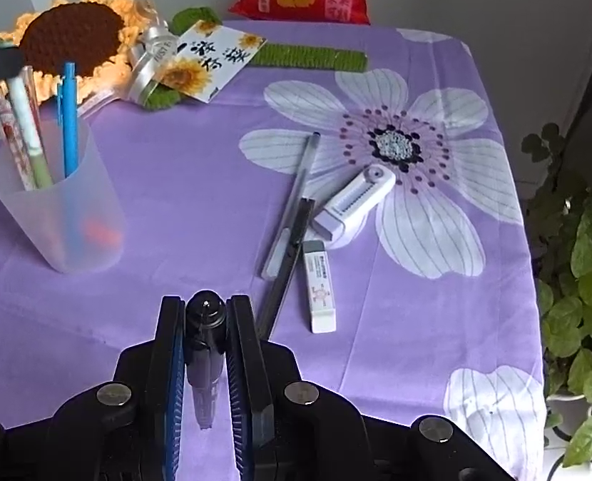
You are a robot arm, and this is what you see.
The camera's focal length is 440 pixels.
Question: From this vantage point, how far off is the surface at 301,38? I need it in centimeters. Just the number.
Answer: 47.4

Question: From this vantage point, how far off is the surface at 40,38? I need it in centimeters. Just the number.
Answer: 37.3

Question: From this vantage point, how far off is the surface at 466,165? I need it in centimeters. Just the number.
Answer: 36.4

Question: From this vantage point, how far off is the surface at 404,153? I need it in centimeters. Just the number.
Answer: 37.2

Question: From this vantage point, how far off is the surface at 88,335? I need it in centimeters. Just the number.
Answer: 27.0

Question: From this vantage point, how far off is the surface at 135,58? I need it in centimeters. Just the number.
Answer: 40.0

